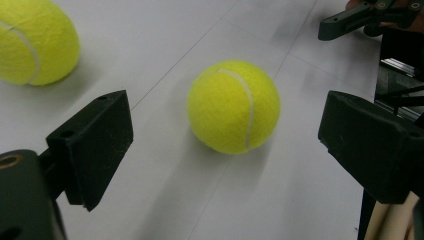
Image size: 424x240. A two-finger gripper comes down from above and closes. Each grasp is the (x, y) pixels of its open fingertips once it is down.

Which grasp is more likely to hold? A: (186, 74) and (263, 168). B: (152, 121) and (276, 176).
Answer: A

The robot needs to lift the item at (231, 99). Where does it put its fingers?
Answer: [[175, 88], [286, 139]]

